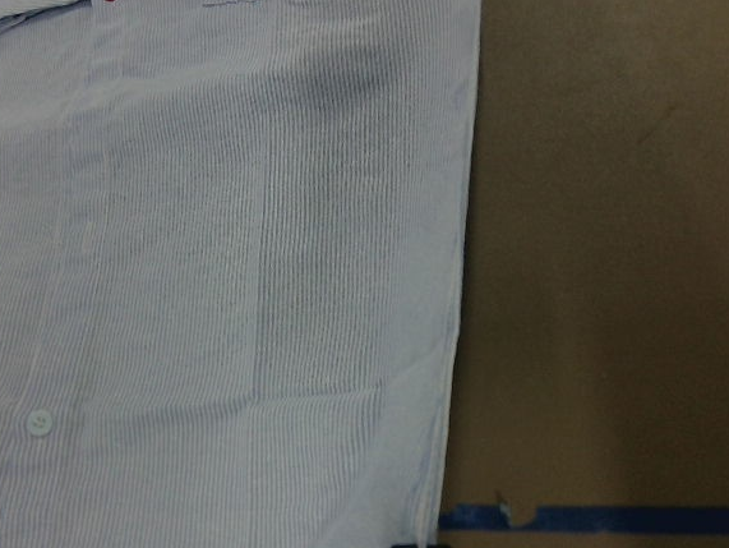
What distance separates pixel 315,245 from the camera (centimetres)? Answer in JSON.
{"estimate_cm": 29.4}
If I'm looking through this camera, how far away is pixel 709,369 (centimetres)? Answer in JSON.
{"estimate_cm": 23.2}
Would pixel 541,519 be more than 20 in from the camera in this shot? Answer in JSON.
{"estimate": false}
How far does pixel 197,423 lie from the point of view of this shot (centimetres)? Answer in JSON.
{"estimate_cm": 28.7}
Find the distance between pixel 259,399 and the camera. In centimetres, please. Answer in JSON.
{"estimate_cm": 28.1}
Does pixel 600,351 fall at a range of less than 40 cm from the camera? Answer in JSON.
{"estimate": true}
